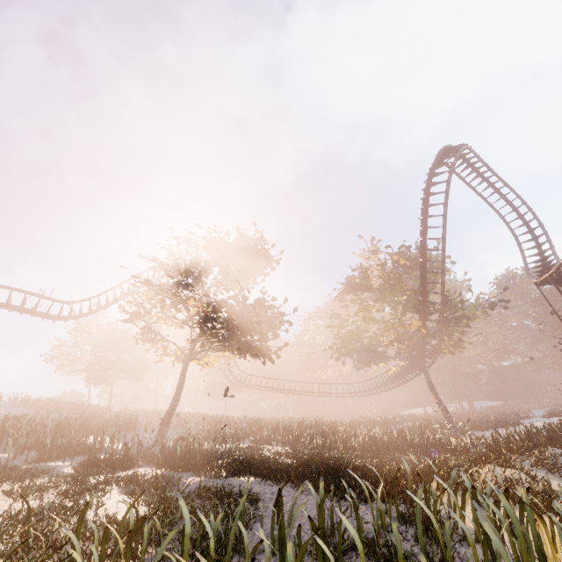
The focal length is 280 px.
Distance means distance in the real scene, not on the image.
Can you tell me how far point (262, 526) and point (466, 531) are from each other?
3.49 meters

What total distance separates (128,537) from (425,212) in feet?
81.2

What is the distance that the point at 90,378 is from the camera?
41.4 m

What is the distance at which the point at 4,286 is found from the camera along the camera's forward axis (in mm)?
22547

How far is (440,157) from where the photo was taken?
2306 centimetres

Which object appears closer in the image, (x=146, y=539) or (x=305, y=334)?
(x=146, y=539)

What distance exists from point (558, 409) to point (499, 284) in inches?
1801

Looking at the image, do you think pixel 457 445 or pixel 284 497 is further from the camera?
pixel 457 445

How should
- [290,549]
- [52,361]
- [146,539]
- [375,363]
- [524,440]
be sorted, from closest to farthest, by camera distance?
[290,549], [146,539], [524,440], [375,363], [52,361]

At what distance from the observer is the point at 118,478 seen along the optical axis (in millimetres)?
10086

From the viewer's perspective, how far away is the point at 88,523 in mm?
6398

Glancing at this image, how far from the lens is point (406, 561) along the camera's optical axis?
4.03 metres

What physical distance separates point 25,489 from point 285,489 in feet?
25.9

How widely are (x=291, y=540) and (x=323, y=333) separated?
207 ft

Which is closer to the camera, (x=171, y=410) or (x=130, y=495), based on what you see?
(x=130, y=495)

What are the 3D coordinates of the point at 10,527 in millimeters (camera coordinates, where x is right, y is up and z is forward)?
(-5998, -5472, 6242)

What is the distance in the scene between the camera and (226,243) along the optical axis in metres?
19.9

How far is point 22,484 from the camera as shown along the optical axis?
32.1ft

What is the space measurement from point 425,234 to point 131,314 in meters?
22.3

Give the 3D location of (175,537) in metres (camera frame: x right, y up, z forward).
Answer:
(-2.02, -4.91, 5.37)

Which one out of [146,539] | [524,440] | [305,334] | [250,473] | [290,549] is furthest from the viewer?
[305,334]

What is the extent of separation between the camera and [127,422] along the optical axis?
2320 cm

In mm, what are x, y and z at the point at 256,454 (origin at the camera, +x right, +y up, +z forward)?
(-1403, -10078, 16328)
